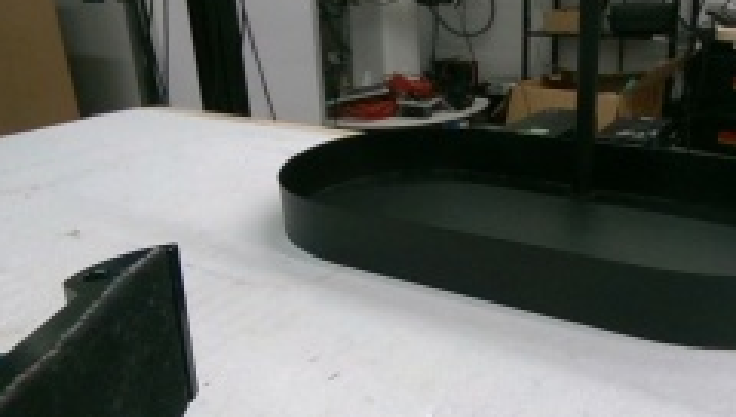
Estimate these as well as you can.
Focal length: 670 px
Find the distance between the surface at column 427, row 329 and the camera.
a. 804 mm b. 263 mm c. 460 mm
b
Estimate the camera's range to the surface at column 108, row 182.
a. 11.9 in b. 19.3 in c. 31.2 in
b
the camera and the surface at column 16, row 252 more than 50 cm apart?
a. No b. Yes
a
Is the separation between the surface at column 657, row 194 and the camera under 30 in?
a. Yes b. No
a
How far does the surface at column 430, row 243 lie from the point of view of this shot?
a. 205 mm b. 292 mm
b
